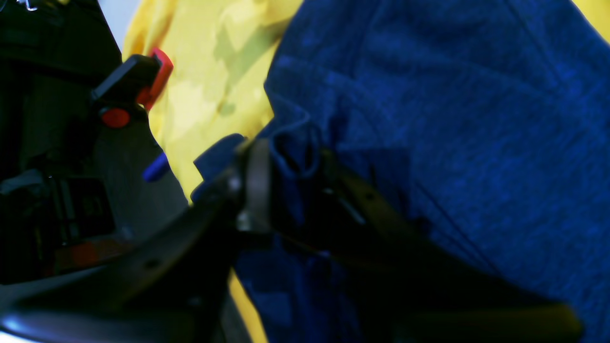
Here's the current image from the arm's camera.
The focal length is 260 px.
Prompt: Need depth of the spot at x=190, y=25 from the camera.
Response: That's 19.0 cm.

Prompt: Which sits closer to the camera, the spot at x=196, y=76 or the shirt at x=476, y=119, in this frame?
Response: The shirt at x=476, y=119 is nearer.

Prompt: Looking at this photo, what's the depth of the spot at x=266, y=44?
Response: I'd estimate 15.6 cm.

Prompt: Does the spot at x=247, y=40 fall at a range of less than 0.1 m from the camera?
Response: No

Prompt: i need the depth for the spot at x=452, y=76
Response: I'd say 10.8 cm.

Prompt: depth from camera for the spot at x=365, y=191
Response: Somewhere near 8.6 cm.

